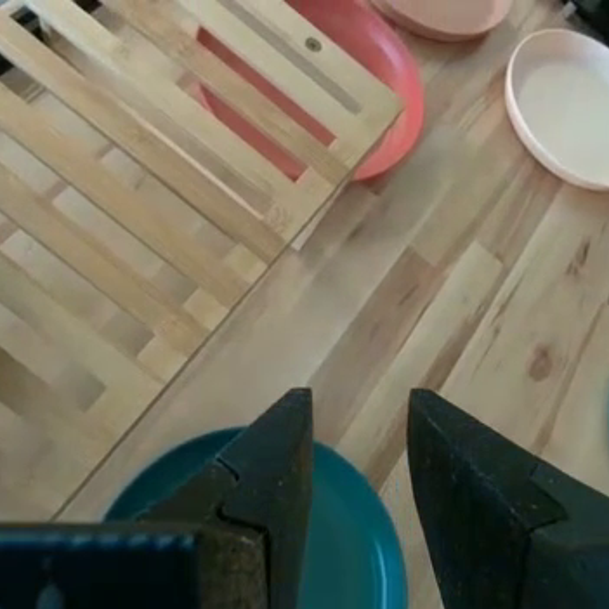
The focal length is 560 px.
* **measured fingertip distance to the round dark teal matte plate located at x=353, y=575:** 12 inches
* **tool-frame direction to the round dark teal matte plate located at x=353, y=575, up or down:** down
